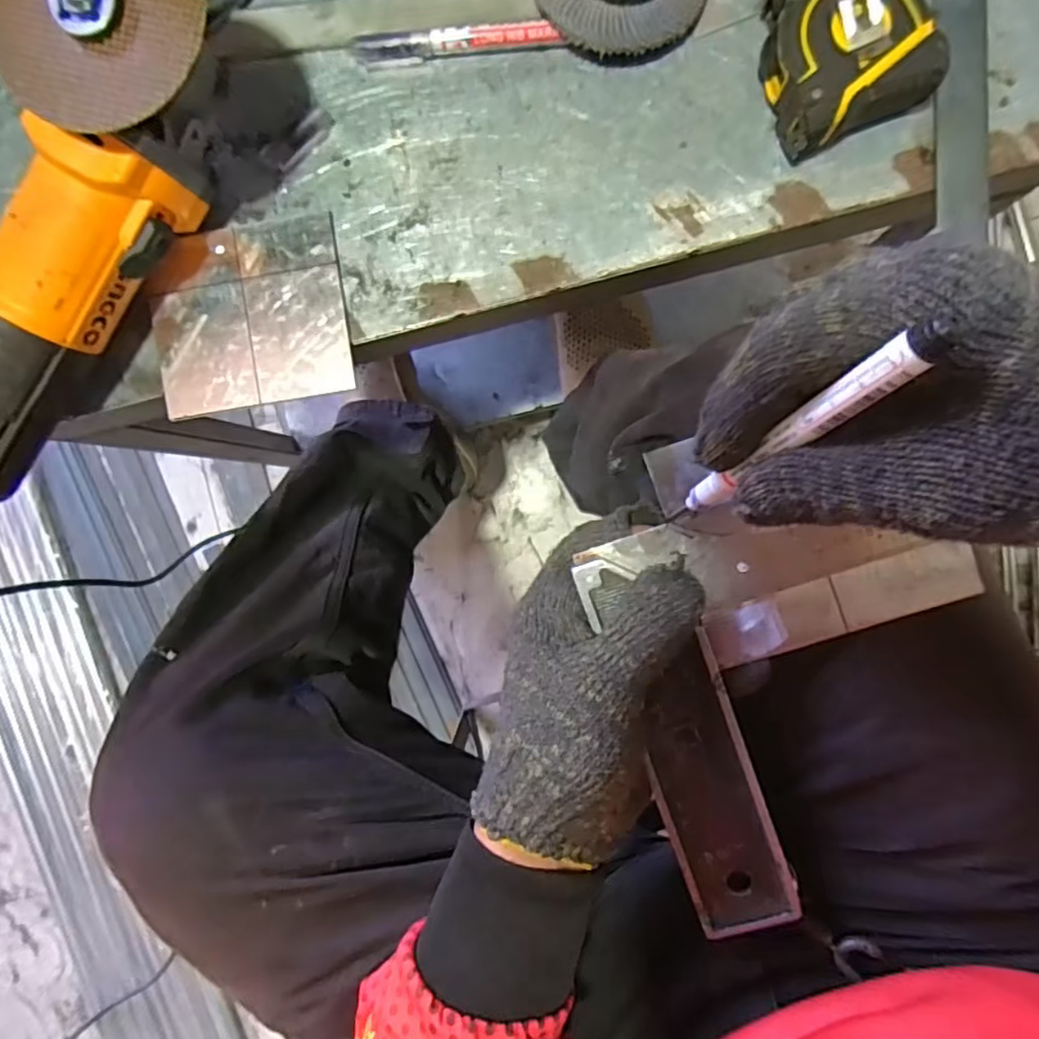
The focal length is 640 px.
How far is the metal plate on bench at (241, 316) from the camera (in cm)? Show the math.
Edges: (152, 331), (345, 300)
Actual size ≈ 11.0 cm
Size in the image = √((345 - 152)² + (331 - 300)²) = 195 px
Distance from the camera = focal length · actual size / size in the image = 640 · 11.0 / 195 = 36.1 cm
